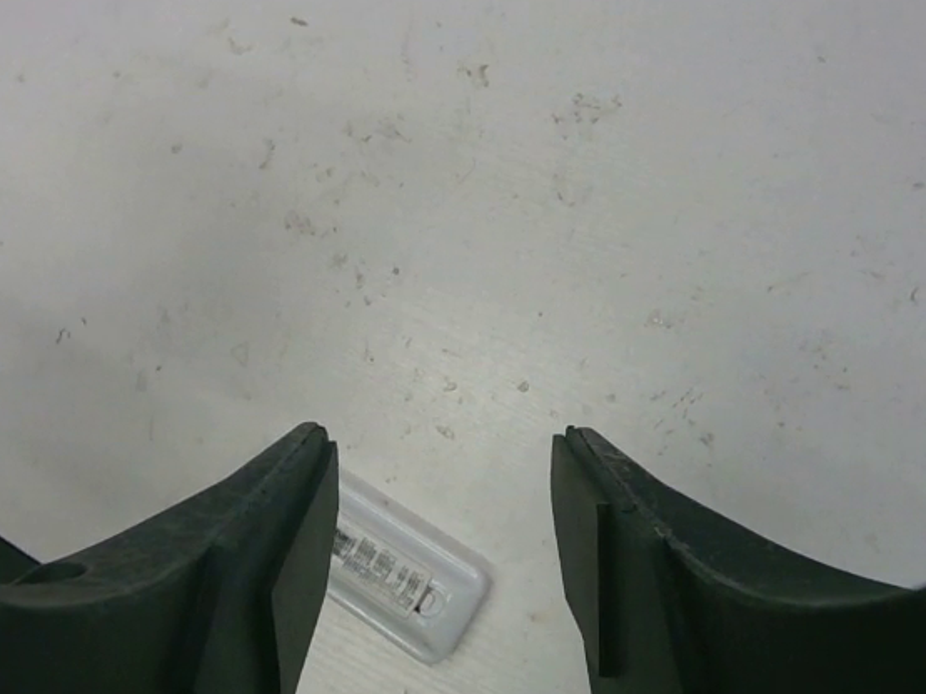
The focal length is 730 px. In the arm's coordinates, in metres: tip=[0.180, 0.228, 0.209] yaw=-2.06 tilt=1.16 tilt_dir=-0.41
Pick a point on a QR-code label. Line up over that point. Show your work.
QR-code label: at (396, 578)
Where the gripper would land: (528, 506)
Offset right in the picture ≈ -0.059 m
Offset up in the picture ≈ -0.032 m
Picture right, in the arm's axes = (cos(yaw), sin(yaw)) = (cos(-2.06), sin(-2.06)) = (-0.470, -0.883)
Picture up, in the arm's axes = (-sin(yaw), cos(yaw)) = (0.883, -0.470)
Move = offset right · picture right + offset up · picture up = -0.059 · (-0.470, -0.883) + (-0.032) · (0.883, -0.470) = (-0.001, 0.067) m
Target = tip + move = (0.180, 0.228) + (-0.001, 0.067) = (0.179, 0.295) m
Distance to move = √((-0.001)² + 0.067²) = 0.067 m
Lined up before moving (within 0.02 m)? 0.067 ≥ 0.02, so no
